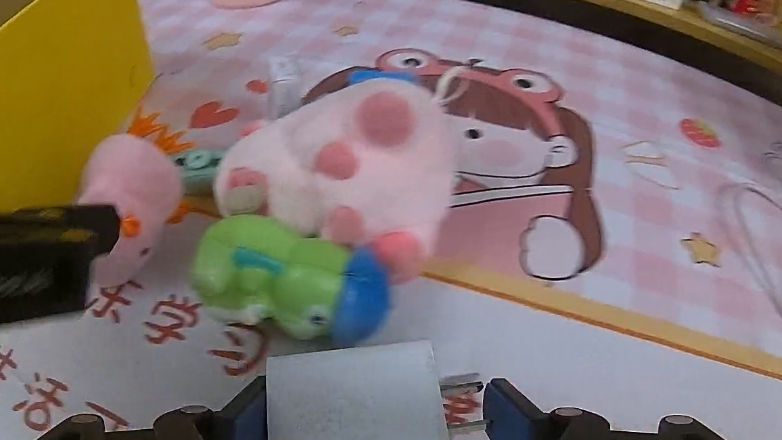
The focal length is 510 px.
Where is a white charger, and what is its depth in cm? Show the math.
Pixel: (356, 419)
Edges: (267, 431), (444, 412)
Span in the image = √((444 − 267)² + (431 − 412)²) = 178 px
Physical span ≈ 4.4 cm
Distance from the camera = focal length × physical span ÷ span in the image = 510 × 4.4 ÷ 178 = 12.6 cm
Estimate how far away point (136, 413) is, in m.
0.185
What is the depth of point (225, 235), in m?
0.185
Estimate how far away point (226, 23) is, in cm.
42.4
